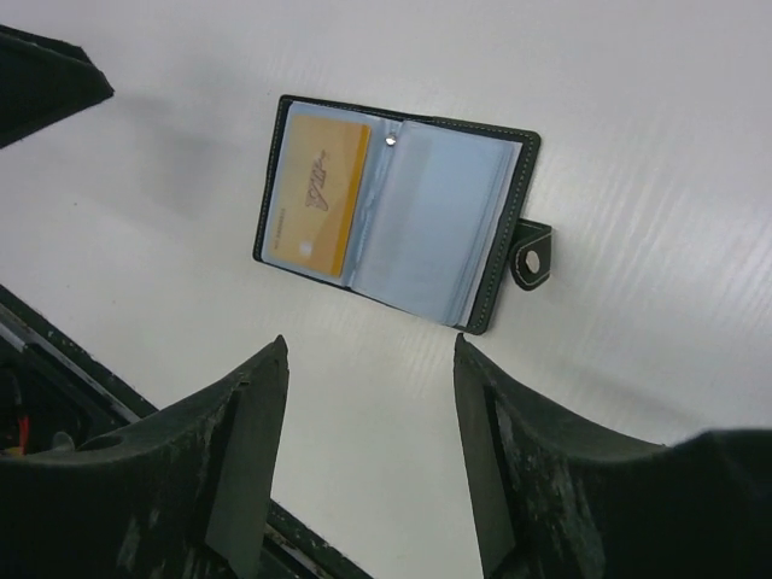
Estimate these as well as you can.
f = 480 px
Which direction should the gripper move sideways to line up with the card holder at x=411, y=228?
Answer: Right.
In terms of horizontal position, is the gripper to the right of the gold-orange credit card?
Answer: Yes.
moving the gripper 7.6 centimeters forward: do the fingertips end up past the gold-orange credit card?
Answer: No.
